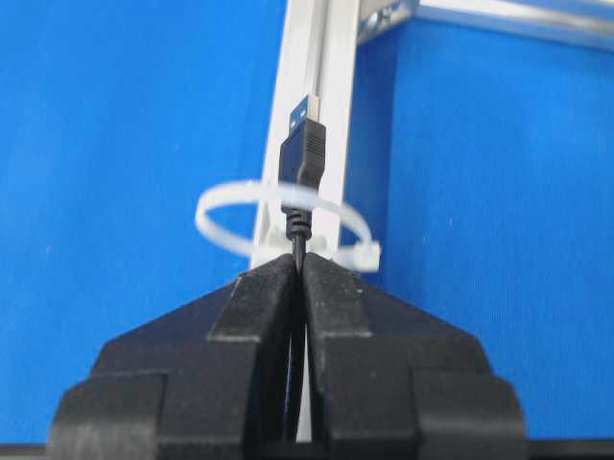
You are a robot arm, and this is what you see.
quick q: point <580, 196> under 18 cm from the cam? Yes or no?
no
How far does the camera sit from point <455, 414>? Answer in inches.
That's 3.1 in.
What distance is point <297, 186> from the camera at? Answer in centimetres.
Estimated at 14.7 cm.
